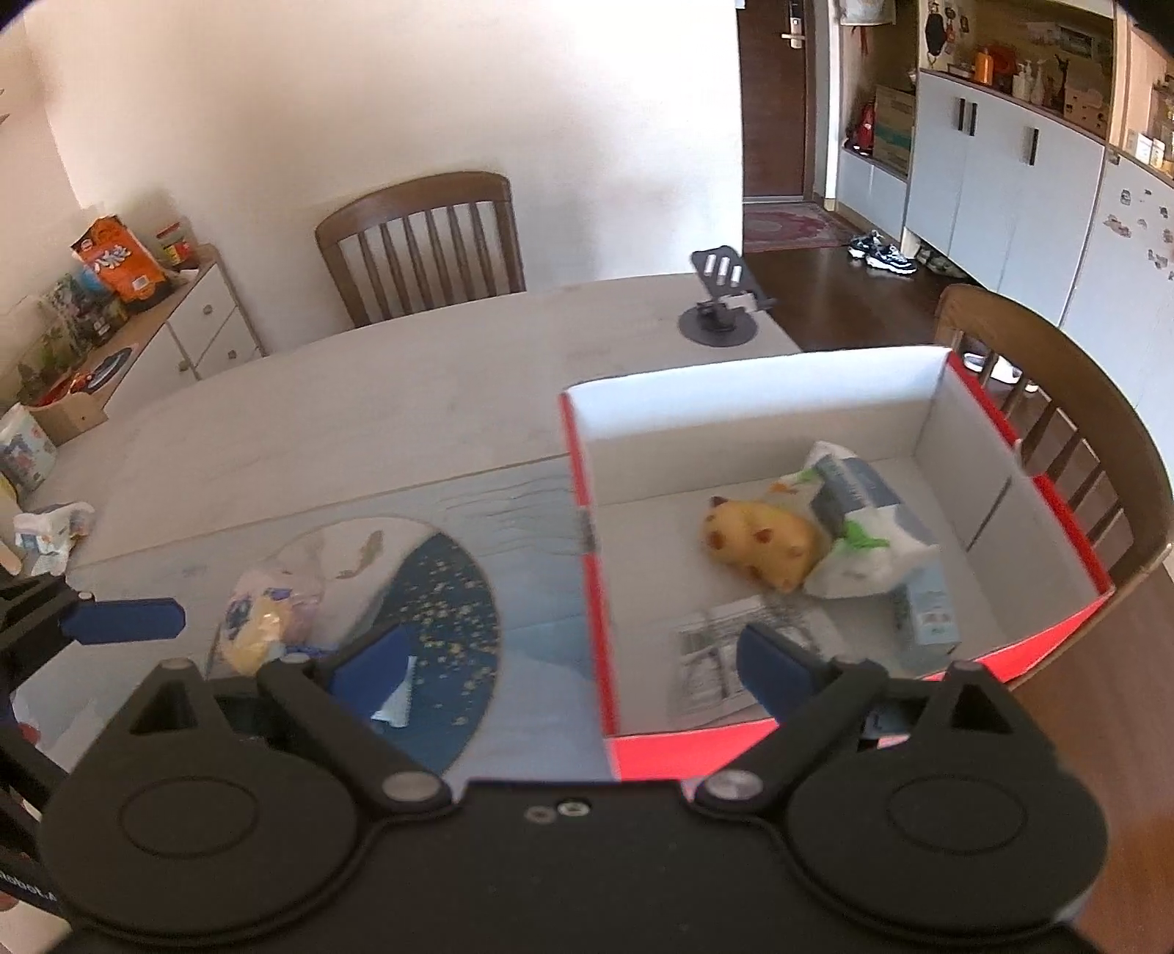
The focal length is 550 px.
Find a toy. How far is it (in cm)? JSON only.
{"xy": [772, 544], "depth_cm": 30.9}
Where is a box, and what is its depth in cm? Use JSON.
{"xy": [662, 442], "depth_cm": 35.8}
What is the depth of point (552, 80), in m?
0.90
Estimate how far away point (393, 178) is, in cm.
101.7
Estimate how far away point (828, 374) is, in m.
0.33
